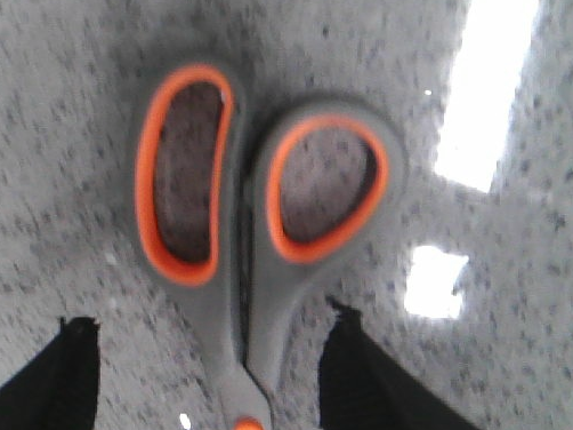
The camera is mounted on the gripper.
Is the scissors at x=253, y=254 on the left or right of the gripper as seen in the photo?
Right, judging by the image.
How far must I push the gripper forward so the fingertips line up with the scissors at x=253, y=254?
Still 5.6 centimetres.
